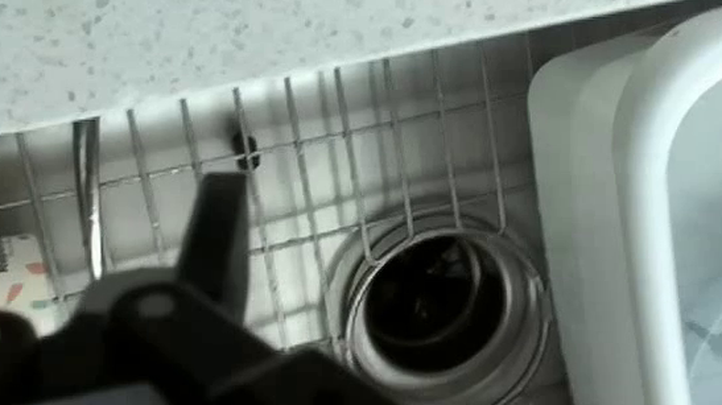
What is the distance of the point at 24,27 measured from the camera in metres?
0.25

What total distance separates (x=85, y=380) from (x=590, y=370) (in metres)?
0.43

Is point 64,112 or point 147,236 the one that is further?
point 147,236

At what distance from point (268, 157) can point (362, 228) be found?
67 mm

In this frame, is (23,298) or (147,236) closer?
(23,298)

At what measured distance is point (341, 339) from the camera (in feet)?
1.84

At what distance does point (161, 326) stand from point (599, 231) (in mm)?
345

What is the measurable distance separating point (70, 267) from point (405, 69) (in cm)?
20.3

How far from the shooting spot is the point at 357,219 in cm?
53.8

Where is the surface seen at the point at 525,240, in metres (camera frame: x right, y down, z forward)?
(0.095, 0.021, 0.570)

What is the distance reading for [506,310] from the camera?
0.59m

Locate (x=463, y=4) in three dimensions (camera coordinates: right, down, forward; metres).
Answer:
(0.030, -0.057, 0.277)

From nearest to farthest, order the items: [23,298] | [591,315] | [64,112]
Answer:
[64,112]
[23,298]
[591,315]

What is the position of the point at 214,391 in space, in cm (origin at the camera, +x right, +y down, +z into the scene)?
(-1.5, 1.8, 9.7)

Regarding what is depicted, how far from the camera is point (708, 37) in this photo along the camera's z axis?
0.32m

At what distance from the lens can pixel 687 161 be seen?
21.32 inches

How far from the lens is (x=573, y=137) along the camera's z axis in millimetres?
448

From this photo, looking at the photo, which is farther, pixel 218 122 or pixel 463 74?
pixel 463 74

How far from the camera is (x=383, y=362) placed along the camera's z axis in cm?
58.0

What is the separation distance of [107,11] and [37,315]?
0.706ft

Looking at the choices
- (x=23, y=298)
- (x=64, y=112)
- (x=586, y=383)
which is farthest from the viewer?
(x=586, y=383)

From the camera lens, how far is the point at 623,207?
0.35 meters

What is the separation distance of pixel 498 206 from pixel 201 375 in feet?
1.51
